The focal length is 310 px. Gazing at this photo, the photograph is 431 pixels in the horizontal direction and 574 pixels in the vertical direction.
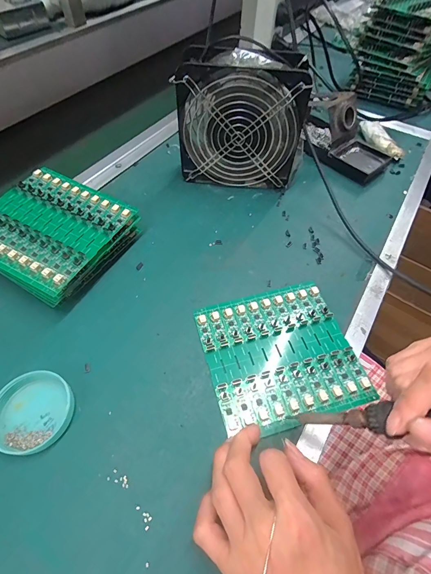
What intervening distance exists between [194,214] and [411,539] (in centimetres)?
42.1

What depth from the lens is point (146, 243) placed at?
38.6 centimetres

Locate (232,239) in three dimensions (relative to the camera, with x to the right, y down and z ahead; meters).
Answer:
(0.021, -0.060, 0.392)

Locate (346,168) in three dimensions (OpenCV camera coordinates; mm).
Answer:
(193, -175, 460)

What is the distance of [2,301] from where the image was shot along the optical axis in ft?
1.07

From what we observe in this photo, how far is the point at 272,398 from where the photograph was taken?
0.915ft

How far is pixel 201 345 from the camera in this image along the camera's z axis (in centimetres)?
30.9

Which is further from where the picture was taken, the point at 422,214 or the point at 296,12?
the point at 422,214

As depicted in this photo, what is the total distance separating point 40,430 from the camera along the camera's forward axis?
0.26 metres

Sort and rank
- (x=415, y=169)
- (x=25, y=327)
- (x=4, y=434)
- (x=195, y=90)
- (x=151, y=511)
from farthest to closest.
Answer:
(x=415, y=169) → (x=195, y=90) → (x=25, y=327) → (x=4, y=434) → (x=151, y=511)

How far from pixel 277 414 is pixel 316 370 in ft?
0.19

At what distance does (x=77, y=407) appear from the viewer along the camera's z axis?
27.3cm

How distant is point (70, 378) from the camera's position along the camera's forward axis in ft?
0.94

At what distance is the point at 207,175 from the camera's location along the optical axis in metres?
0.44

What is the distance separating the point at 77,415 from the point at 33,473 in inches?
1.95

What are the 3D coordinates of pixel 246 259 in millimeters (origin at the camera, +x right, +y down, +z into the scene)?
(37, -33, 374)

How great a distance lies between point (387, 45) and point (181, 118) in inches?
16.62

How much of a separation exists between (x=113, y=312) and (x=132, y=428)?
0.12m

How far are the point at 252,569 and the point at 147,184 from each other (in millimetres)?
431

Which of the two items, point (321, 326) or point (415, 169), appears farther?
point (415, 169)

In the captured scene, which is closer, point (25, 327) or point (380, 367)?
point (25, 327)

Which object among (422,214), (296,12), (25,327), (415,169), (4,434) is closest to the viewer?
(4,434)

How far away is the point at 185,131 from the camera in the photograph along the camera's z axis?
39.1cm
